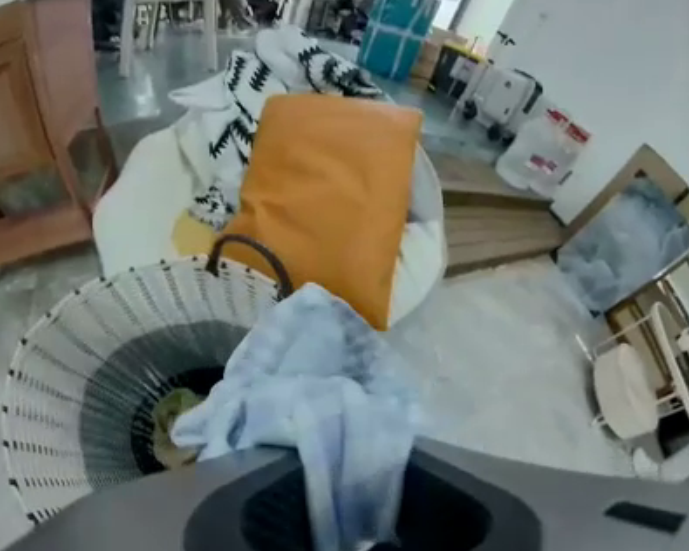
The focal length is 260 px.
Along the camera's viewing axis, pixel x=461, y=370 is 849 millimeters out.
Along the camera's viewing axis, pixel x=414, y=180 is 609 millimeters out.
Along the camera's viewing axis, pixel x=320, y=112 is 570 millimeters out.
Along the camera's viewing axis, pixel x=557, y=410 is 836 millimeters out.
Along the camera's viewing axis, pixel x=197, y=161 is 666 millimeters out.
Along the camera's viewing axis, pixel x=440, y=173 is 1252 millimeters out.
